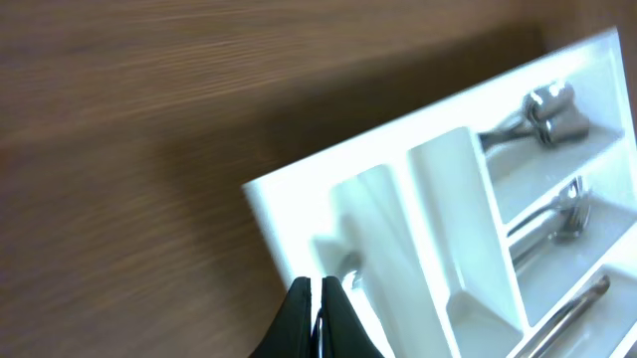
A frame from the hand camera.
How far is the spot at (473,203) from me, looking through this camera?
25.6 cm
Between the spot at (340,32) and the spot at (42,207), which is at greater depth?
the spot at (340,32)
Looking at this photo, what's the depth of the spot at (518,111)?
33.9 cm
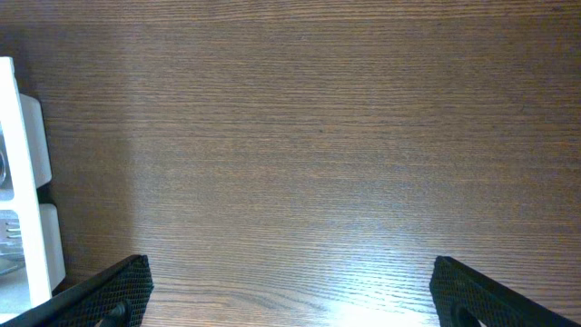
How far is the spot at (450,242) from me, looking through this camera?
27.5 cm
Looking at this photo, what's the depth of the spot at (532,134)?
25.8 cm
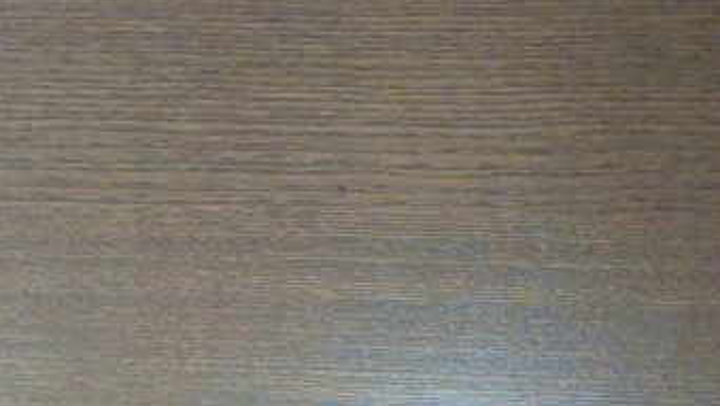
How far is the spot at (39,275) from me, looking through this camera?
26.4 cm
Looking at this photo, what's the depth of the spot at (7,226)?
26.2 cm
